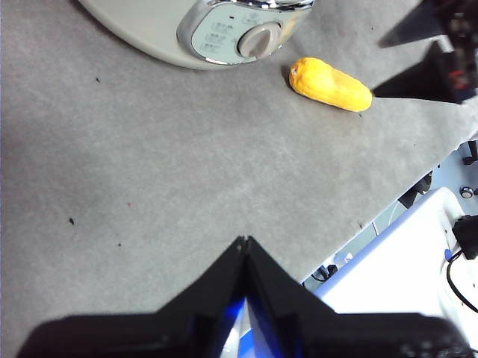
If the gripper were to line up with the knob located at (x=259, y=41), would it shift left or right?
right
Give the depth of the knob located at (x=259, y=41) relative to the camera.
27.7 cm
In the gripper's frame of reference, is the knob located at (x=259, y=41) up or down from the jaws' axis, and how much?
8.0 cm up
